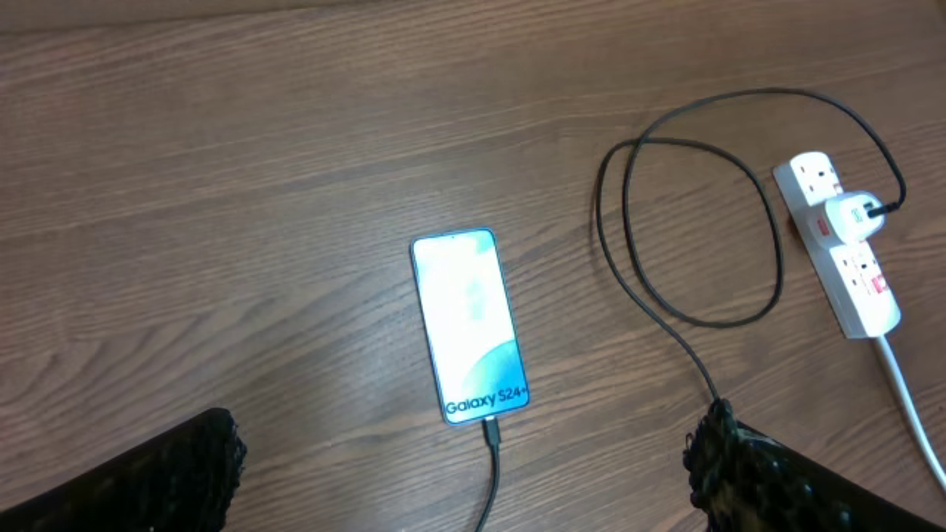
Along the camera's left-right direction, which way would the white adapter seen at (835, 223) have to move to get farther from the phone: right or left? right
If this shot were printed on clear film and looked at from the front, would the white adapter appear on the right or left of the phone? right
